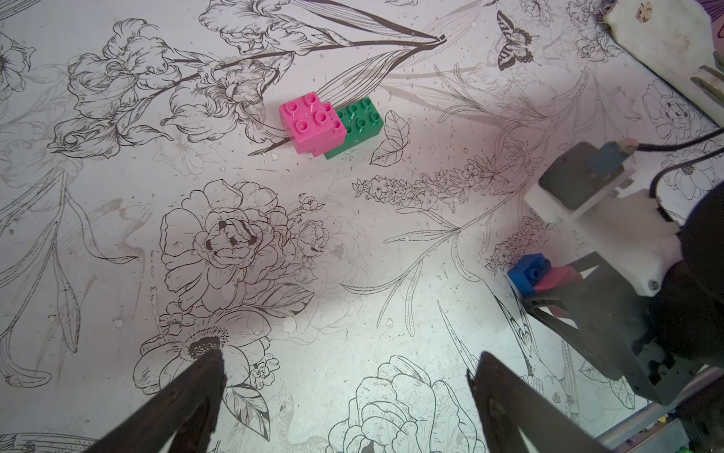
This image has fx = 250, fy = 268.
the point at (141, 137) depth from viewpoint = 23 centimeters.
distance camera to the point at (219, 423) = 19 centimeters.
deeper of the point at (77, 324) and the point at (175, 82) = The point at (175, 82).
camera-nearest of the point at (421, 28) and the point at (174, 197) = The point at (174, 197).
